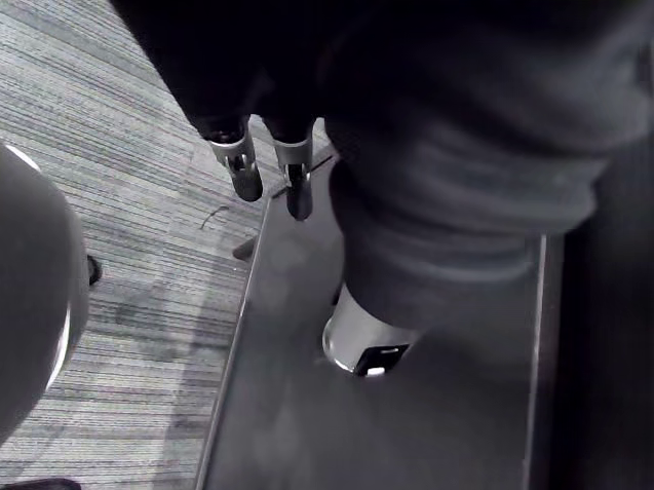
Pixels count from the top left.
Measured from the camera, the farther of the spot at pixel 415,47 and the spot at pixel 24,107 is the spot at pixel 24,107.
